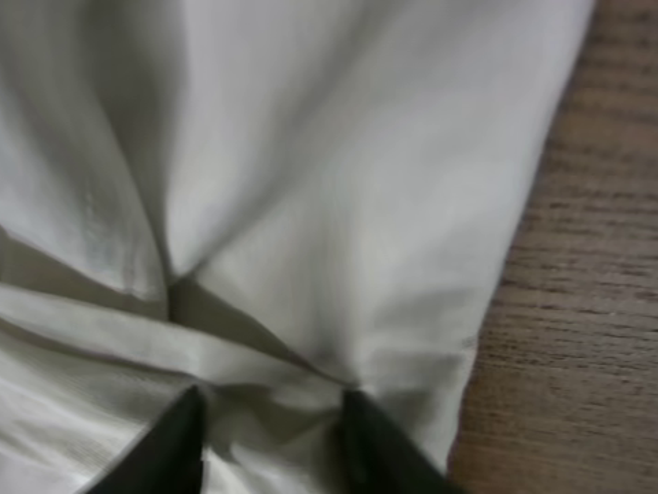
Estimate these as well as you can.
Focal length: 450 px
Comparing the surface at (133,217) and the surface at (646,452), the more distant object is the surface at (646,452).
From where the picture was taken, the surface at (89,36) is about 65 mm away.
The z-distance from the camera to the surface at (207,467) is 105 mm.
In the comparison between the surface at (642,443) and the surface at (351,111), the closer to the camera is the surface at (351,111).
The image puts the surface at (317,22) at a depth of 61 mm.
